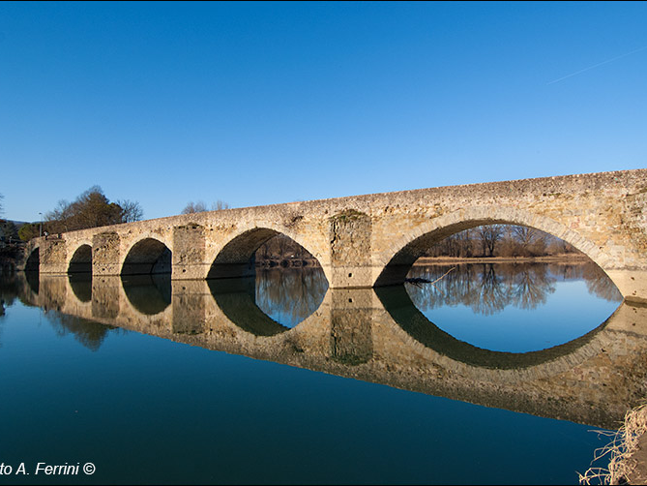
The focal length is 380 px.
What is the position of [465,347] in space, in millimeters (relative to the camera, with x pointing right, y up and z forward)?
(2673, -1953, 7110)

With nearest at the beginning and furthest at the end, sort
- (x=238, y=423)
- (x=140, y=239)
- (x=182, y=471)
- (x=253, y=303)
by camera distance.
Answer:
(x=182, y=471) → (x=238, y=423) → (x=253, y=303) → (x=140, y=239)

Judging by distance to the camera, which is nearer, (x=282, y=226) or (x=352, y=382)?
(x=352, y=382)

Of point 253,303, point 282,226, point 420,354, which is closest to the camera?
point 420,354

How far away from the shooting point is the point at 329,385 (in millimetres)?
5034

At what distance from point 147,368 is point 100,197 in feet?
149

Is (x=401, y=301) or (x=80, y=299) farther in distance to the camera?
(x=80, y=299)

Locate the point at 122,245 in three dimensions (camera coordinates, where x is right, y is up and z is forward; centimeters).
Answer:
(-1378, -18, 2662)

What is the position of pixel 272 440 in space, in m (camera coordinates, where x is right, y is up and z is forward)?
(-0.46, -1.79, 3.48)

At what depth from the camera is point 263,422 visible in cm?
390

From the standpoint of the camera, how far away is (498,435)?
3.57 m

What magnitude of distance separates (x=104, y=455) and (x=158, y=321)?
7.41 meters

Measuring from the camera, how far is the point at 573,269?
29319 millimetres

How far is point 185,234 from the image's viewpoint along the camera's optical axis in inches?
844

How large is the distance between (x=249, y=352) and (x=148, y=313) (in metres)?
6.12

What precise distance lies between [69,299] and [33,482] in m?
14.7

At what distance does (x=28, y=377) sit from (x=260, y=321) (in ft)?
17.7

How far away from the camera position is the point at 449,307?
12.4 metres

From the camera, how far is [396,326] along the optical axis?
29.0 feet

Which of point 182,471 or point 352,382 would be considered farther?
point 352,382

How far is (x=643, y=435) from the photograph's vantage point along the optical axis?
3.22 m

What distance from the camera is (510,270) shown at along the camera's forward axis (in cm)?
2921

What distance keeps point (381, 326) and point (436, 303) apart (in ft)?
17.1
